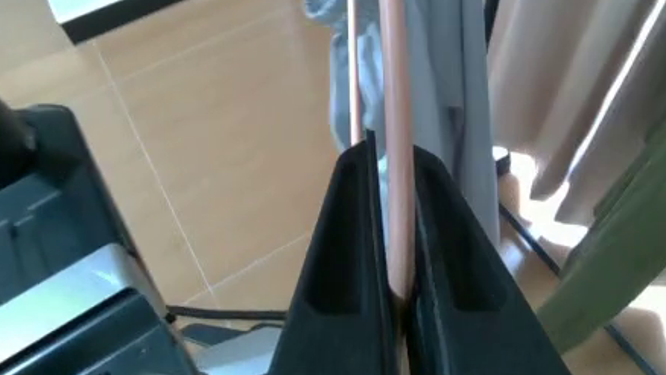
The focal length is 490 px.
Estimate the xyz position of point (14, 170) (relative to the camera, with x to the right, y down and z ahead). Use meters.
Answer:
(-0.298, -0.016, 0.469)

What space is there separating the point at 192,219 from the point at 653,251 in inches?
42.71

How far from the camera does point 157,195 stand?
134.9 cm

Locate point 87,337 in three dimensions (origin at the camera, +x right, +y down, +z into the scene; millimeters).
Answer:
(-192, 118, 393)

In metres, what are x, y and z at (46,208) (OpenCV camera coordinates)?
(-0.262, 0.019, 0.458)

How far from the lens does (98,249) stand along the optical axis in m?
0.429

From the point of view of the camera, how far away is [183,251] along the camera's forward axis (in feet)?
4.080

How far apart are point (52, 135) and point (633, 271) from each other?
0.582 metres

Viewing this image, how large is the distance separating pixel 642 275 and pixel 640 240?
0.049 meters

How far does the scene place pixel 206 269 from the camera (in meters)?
1.210

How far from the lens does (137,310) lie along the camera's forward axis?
406mm

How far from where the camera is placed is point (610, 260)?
46.6 centimetres

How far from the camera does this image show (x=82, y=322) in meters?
0.394

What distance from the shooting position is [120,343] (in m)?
0.407

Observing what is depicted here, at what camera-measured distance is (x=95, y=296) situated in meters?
0.402
